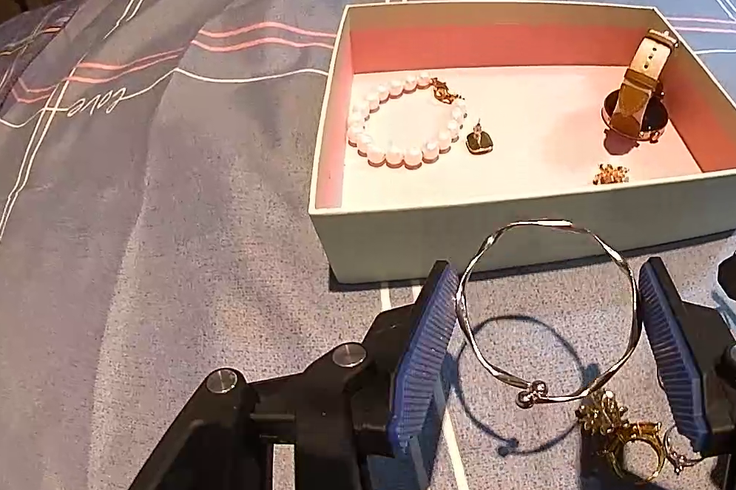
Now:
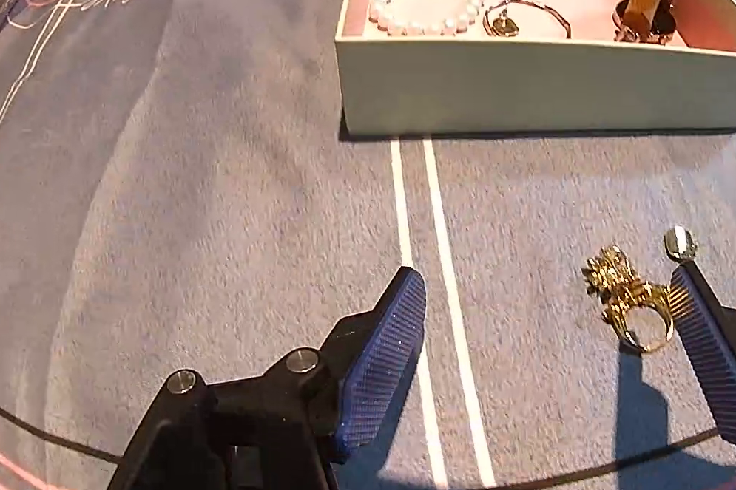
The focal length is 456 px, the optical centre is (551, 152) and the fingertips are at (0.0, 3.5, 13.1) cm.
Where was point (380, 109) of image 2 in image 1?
[366, 266]
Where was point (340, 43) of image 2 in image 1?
[316, 215]
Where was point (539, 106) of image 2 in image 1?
[526, 248]
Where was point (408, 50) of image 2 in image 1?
[387, 217]
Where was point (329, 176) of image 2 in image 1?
[324, 330]
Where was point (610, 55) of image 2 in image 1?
[595, 197]
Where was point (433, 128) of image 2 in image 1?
[420, 274]
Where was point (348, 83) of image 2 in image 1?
[330, 248]
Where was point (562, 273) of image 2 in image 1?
[556, 418]
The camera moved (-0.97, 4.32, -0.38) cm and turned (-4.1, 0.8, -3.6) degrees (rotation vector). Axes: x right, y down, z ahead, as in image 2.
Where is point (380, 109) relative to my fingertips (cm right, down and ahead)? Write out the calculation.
Match in image 1: (366, 266)
Lens distortion: too large to triangulate
Estimated depth ≈ 16.6 cm
Right of the camera ≈ -6.6 cm
Down from the camera ≈ -1.7 cm
Offset = (right, down, depth) - fingertips = (-6.6, -1.7, 16.6) - (0.0, 3.5, 13.1) = (-6.6, -5.2, 3.5) cm
Between the fingers? no
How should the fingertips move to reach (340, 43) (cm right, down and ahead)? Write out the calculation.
Match in image 1: (316, 215)
Lens distortion: too large to triangulate
Estimated depth ≈ 13.9 cm
Right of the camera ≈ -7.1 cm
Down from the camera ≈ -3.7 cm
Offset = (right, down, depth) - fingertips = (-7.1, -3.7, 13.9) - (0.0, 3.5, 13.1) = (-7.1, -7.2, 0.8) cm
Between the fingers? no
